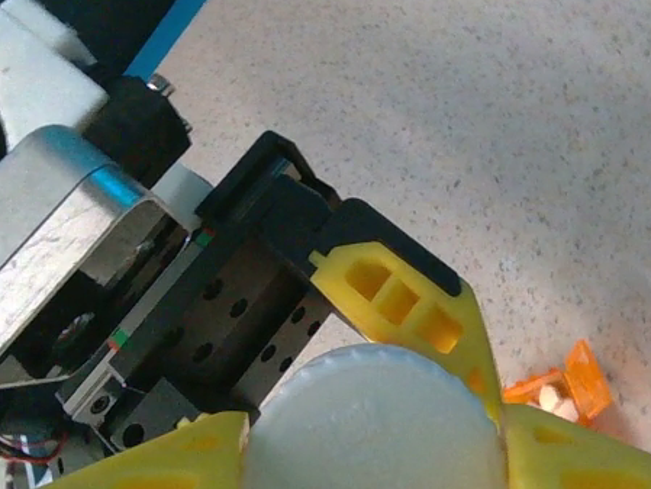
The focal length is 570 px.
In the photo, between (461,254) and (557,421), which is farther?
(461,254)

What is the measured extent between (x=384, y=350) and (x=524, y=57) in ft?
1.053

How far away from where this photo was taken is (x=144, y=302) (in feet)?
0.522

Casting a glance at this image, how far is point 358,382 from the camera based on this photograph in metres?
0.083

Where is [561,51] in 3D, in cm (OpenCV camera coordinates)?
(14.5, -11.9, 33.5)

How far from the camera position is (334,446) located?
81 mm

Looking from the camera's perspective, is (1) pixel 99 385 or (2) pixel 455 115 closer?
(1) pixel 99 385

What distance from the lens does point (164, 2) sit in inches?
26.21

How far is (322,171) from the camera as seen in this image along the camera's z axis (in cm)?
43.2

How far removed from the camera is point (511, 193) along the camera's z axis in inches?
13.05

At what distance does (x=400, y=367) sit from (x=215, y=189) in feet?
0.329

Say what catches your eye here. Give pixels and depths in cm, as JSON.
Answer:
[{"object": "ribbed cap", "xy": [373, 459], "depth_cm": 8.0}]

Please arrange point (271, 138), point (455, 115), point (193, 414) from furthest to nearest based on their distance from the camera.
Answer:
point (455, 115) > point (271, 138) > point (193, 414)

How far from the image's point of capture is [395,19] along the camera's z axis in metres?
0.430

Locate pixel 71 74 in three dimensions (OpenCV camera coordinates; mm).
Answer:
(-49, -33, 112)

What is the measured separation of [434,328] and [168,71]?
1.786 feet

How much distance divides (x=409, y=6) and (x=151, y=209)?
14.76 inches

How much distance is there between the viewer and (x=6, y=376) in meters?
0.101
